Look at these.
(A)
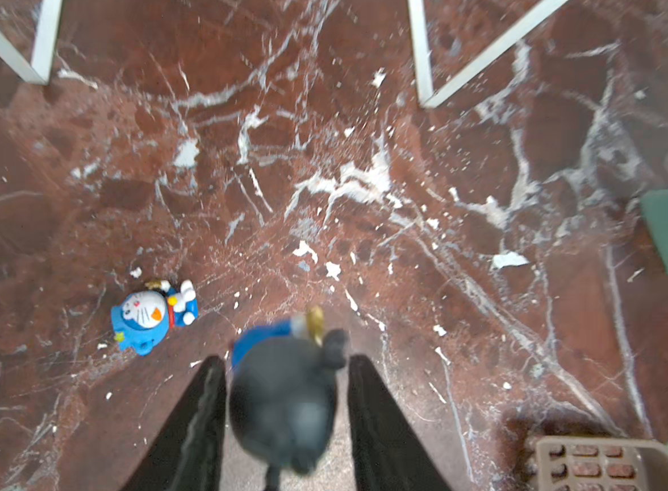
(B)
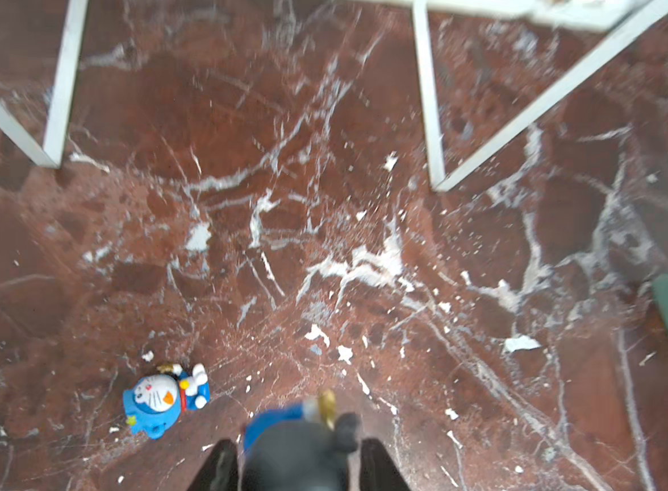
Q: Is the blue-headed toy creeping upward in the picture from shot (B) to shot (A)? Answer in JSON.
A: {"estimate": "yes"}
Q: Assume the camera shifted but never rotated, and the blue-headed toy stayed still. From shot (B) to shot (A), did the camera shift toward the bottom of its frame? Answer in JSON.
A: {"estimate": "yes"}
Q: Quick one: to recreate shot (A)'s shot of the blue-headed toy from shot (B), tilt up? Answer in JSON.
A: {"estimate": "no"}
